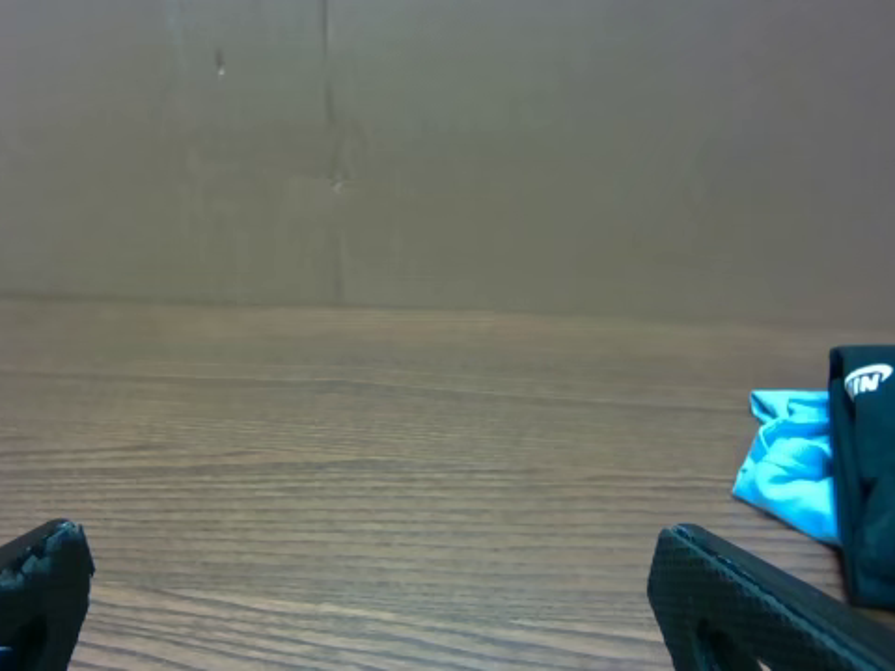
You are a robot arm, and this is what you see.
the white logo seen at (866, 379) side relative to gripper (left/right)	right
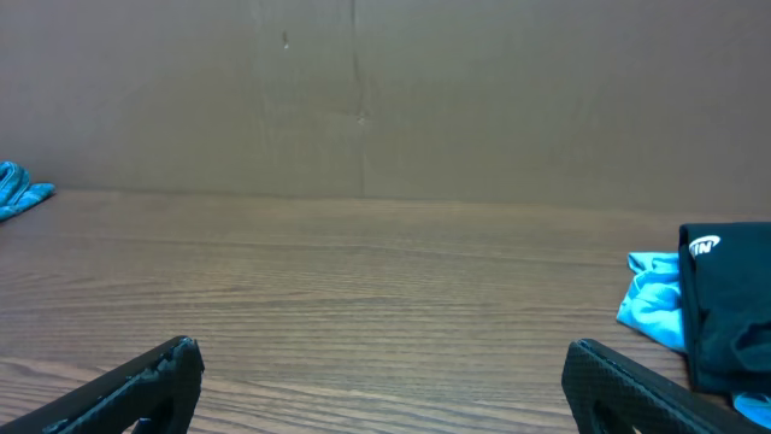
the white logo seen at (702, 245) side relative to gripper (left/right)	right
